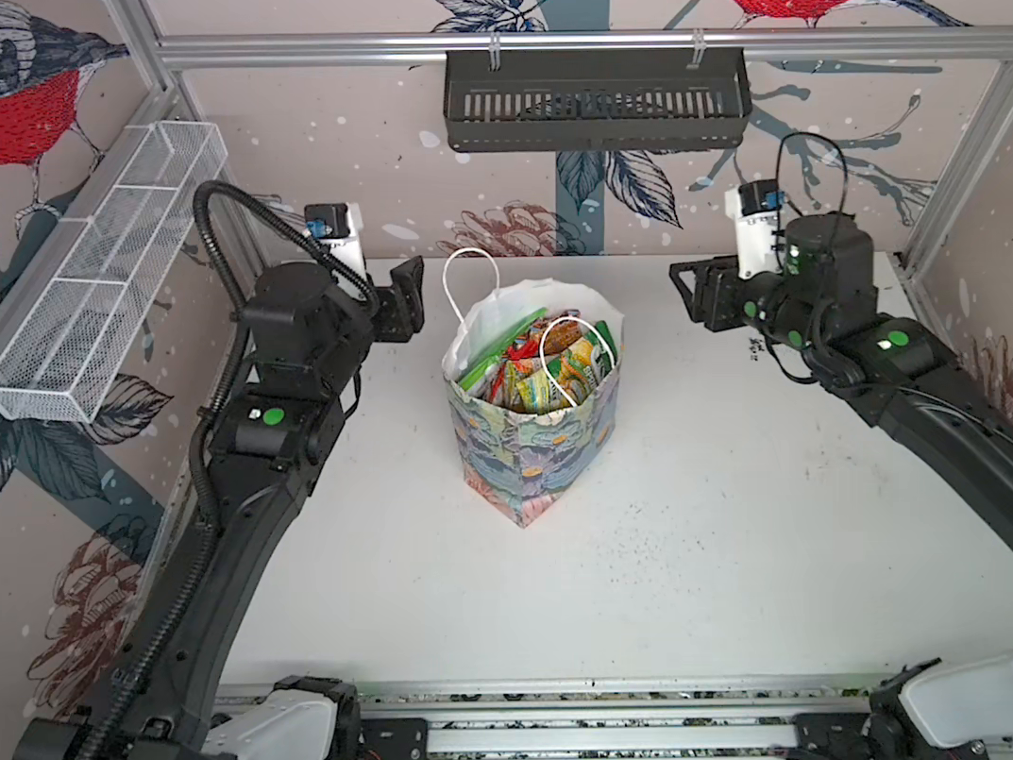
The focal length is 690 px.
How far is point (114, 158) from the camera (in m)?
0.867
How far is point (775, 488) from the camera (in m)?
0.952
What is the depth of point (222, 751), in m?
0.469
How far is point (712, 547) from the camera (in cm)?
90.2
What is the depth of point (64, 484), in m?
0.800
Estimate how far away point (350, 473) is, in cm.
98.8
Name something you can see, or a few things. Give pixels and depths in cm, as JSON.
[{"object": "horizontal aluminium frame bar", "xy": [452, 48], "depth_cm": 93.2}, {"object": "white wire mesh shelf", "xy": [58, 365], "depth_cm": 71.0}]
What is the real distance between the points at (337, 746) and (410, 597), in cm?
22.3
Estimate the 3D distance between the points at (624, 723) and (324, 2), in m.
0.978
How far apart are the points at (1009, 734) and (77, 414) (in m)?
0.855
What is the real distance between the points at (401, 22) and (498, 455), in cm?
60.6
